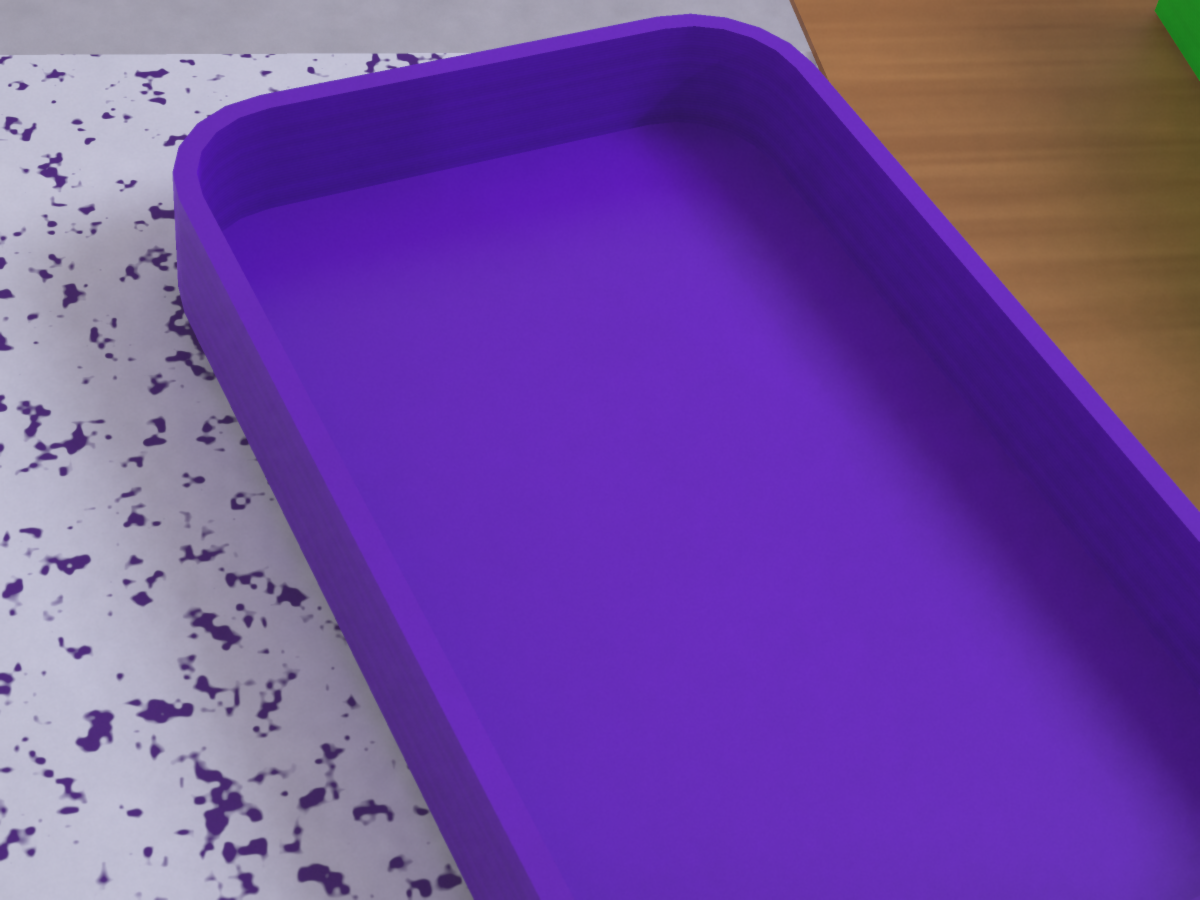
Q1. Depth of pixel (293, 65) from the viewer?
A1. 0.402 meters.

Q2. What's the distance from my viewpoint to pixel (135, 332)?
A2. 0.346 meters.

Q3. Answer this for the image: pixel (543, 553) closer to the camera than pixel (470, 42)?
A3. Yep.

